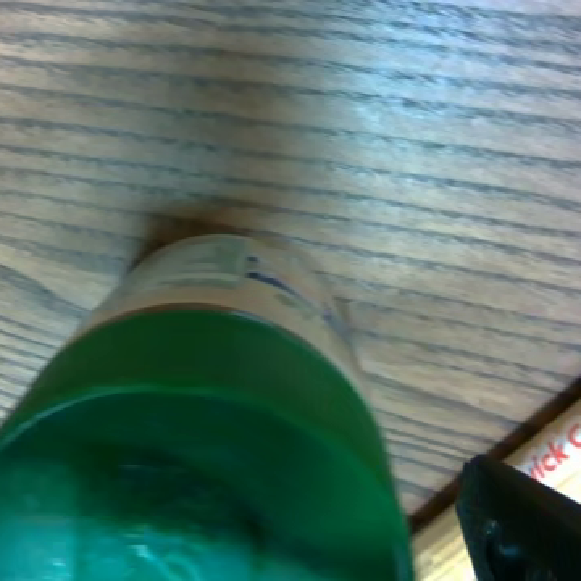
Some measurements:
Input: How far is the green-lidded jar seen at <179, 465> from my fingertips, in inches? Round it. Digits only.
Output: 1
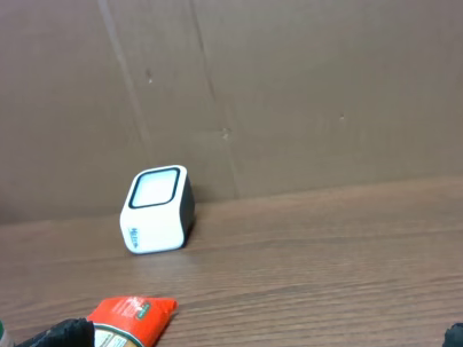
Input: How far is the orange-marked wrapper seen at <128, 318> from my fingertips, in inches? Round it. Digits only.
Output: 12
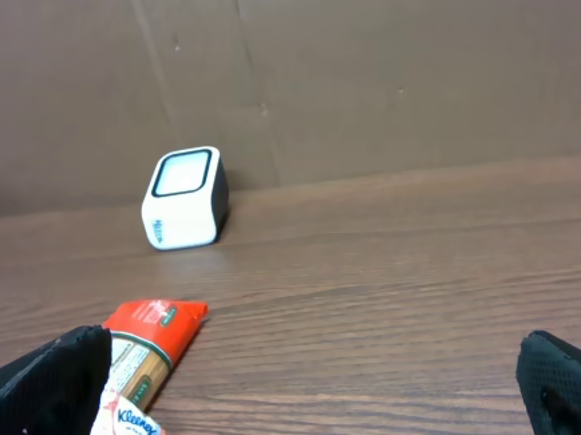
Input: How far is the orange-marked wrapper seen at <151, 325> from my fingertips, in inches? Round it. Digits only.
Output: 12
